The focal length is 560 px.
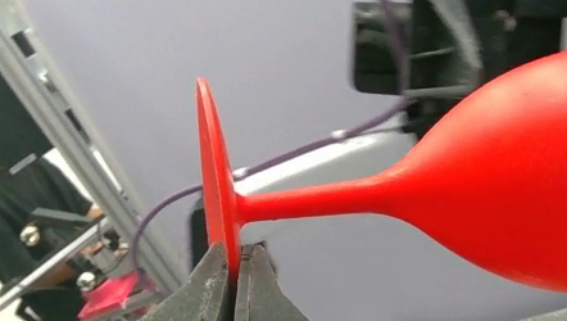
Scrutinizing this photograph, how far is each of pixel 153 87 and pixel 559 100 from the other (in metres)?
0.745

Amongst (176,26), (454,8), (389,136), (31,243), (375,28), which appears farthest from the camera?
(31,243)

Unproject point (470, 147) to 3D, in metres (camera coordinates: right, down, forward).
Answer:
(0.053, -0.004, 0.161)

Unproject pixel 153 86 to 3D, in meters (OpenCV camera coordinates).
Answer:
(-0.198, -0.111, 0.843)

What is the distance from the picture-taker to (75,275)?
1.443 metres

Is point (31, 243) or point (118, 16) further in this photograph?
point (31, 243)

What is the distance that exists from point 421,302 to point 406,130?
20.64 inches

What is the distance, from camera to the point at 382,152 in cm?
46.4

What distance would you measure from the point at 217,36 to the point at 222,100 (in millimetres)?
93

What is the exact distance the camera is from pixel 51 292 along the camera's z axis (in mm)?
1505

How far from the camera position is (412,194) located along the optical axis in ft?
0.545

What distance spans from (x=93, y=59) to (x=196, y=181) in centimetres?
24.6

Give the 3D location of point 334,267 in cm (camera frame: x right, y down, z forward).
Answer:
(8.1, 17.3, 89.6)

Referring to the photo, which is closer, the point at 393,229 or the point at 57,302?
the point at 393,229

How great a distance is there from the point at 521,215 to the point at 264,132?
68.0cm

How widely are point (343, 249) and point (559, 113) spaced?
2.423 feet

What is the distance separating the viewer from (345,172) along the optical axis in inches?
18.62

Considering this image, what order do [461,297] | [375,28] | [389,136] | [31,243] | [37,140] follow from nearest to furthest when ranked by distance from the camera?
[375,28]
[389,136]
[461,297]
[37,140]
[31,243]

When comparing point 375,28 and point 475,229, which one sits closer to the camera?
point 475,229

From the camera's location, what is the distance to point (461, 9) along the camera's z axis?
0.316 metres

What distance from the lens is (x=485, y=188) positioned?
157 millimetres

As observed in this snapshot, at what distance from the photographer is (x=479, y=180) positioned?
15.8 cm

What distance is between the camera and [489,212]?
6.25 inches
